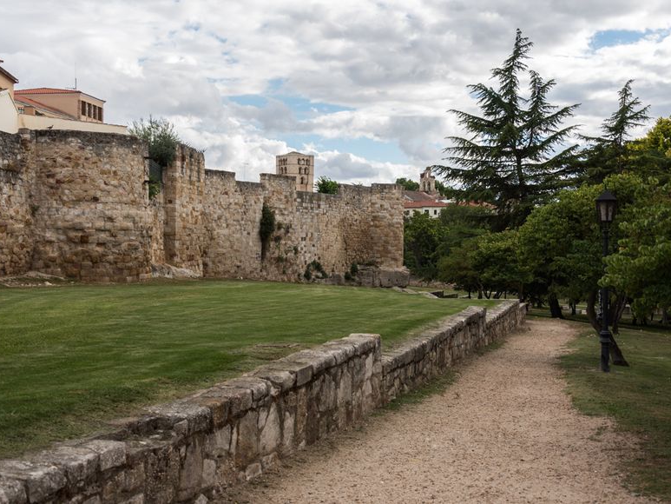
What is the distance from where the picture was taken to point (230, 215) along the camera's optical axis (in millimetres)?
32767

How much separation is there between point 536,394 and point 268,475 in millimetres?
6685

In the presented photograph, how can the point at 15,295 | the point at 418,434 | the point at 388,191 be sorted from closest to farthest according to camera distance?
the point at 418,434, the point at 15,295, the point at 388,191

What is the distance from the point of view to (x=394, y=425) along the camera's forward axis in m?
9.14

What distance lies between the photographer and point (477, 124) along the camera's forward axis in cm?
3822

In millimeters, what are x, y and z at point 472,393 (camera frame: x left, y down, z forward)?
(-2054, 2113, 12008)

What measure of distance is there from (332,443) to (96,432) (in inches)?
126

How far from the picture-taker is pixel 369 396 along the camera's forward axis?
371 inches

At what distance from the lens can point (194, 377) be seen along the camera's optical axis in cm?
733

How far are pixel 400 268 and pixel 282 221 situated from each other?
8.62m

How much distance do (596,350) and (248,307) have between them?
375 inches

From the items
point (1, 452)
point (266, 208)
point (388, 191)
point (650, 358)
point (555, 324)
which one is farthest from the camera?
point (388, 191)

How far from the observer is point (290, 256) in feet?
120

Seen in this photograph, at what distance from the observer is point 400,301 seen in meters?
19.7

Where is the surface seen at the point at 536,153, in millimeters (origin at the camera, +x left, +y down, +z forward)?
(-9436, -4636, 37714)

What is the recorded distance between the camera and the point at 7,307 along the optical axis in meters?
13.5

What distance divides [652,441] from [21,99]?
151 feet

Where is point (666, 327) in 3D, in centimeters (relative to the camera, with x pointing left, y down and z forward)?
(-1497, 340, 3626)

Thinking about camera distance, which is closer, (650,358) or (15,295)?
(15,295)

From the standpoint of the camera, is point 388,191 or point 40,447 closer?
point 40,447

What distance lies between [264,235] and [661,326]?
61.0 feet

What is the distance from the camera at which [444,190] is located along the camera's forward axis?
38199 mm

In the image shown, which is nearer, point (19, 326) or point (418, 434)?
point (418, 434)
